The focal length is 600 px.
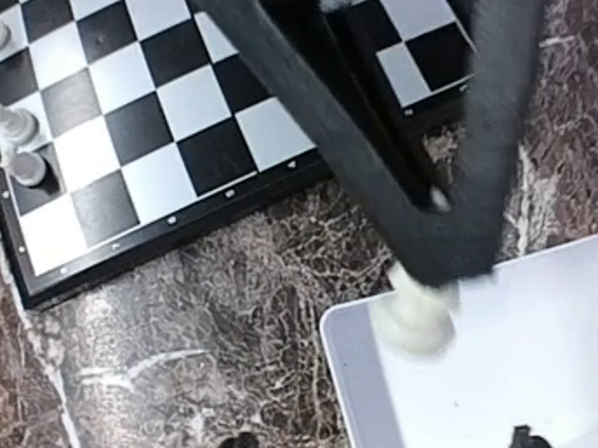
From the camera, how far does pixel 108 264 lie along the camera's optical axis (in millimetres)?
289

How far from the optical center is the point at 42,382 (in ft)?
0.97

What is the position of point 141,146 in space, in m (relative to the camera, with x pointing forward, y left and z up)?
(0.296, 0.081, 0.038)

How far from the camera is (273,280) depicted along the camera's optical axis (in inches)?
11.68

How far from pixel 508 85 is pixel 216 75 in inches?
9.26

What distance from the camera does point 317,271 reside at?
296mm

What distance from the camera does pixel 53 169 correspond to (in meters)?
0.30

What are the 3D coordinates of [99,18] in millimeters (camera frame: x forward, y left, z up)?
(310, 115, 112)

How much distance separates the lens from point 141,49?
304 mm

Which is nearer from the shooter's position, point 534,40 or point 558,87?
point 534,40

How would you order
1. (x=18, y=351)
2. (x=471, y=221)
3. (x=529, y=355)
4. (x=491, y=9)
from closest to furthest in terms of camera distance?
(x=491, y=9)
(x=471, y=221)
(x=529, y=355)
(x=18, y=351)

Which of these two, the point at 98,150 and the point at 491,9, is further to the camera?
the point at 98,150

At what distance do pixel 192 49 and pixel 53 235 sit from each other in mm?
121

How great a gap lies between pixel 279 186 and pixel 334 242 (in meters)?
0.04

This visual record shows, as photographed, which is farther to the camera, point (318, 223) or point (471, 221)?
point (318, 223)

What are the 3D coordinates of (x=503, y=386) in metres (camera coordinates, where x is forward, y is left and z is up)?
(0.277, -0.099, -0.082)

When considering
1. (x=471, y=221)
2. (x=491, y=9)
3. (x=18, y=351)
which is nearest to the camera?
(x=491, y=9)

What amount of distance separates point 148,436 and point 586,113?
0.955 ft

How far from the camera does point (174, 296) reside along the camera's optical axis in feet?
0.98

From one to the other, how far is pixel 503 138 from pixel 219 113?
223 millimetres

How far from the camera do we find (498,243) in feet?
0.32

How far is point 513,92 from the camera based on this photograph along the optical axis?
0.08 meters

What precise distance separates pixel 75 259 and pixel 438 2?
0.762 ft
